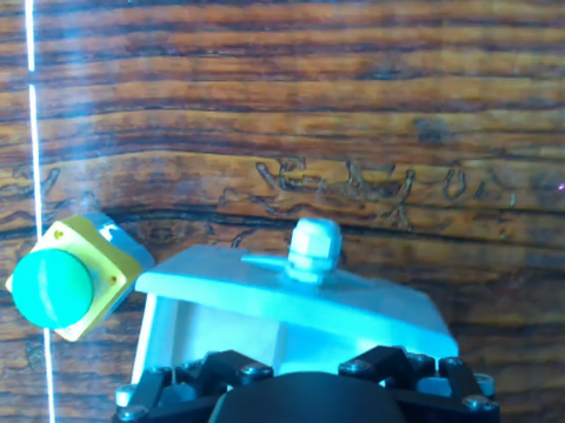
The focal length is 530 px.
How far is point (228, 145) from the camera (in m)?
0.45
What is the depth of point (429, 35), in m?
0.43
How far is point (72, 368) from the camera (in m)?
0.48
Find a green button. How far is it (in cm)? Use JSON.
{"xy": [51, 286], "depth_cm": 38.1}
